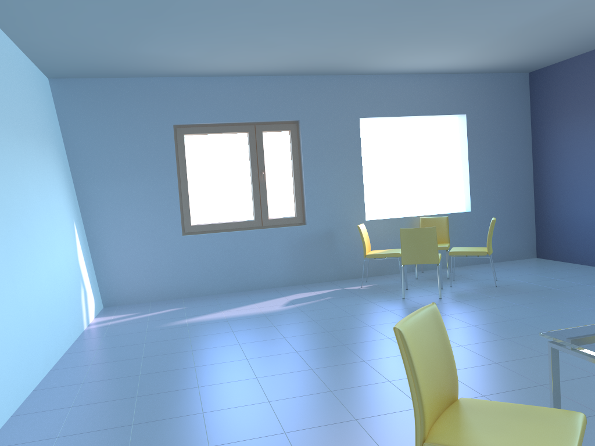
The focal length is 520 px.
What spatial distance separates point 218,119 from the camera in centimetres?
591

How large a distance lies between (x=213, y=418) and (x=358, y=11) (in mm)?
3154

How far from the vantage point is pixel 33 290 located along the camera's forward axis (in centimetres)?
338

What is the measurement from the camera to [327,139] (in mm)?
6239

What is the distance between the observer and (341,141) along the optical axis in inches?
247

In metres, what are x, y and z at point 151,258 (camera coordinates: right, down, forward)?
(-1.63, 0.40, 5.79)

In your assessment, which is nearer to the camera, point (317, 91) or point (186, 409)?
point (186, 409)

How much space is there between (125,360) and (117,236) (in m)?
2.29

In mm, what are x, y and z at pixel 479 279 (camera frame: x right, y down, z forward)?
(2043, 637, 5798)

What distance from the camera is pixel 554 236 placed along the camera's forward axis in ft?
22.0

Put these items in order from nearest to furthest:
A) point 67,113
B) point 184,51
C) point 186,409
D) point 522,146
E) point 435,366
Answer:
point 435,366 → point 186,409 → point 184,51 → point 67,113 → point 522,146

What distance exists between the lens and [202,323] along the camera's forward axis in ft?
15.2

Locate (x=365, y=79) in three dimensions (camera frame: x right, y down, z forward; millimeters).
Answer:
(831, -1759, 6329)

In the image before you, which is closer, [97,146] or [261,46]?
[261,46]

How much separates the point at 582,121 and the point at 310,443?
18.0 ft

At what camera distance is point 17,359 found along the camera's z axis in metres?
3.00

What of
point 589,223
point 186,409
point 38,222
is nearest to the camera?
point 186,409

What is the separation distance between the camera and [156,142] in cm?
575

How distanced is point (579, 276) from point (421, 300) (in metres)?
1.98

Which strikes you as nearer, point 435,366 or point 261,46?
point 435,366

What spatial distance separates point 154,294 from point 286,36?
314 centimetres

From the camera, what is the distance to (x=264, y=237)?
6.09 m

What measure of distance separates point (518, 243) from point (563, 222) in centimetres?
65
